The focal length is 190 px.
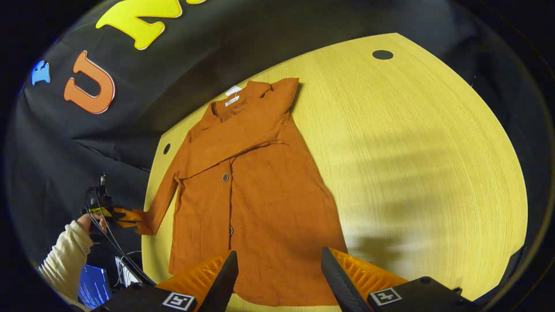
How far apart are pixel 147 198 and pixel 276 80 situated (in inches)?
28.76

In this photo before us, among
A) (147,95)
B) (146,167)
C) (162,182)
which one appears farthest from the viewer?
(146,167)

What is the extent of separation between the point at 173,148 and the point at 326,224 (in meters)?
0.670

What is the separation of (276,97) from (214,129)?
216 millimetres

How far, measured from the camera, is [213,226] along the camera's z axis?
35.6 centimetres

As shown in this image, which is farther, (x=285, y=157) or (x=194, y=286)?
(x=285, y=157)

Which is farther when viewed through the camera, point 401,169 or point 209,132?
point 209,132

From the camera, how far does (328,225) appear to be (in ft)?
0.802

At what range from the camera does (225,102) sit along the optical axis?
57.4cm

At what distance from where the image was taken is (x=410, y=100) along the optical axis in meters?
0.268

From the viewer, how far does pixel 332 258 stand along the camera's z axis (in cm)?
11.4

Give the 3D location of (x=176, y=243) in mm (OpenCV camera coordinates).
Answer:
(-284, 265, 404)

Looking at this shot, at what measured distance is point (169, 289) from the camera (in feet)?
0.210

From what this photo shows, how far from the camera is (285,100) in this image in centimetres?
39.8

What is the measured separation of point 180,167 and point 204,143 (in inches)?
4.86

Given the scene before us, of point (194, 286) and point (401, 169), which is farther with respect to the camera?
point (401, 169)

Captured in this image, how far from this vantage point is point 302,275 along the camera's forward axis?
22.2cm

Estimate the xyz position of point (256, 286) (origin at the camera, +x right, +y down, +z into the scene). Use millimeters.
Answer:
(-37, 254, 244)

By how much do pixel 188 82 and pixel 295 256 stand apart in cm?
62.7

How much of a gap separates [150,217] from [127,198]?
479 mm

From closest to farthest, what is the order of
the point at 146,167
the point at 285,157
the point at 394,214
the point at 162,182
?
1. the point at 394,214
2. the point at 285,157
3. the point at 162,182
4. the point at 146,167

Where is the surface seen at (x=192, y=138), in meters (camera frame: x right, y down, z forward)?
(-0.290, -0.073, 0.588)

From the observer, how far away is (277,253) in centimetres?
26.2
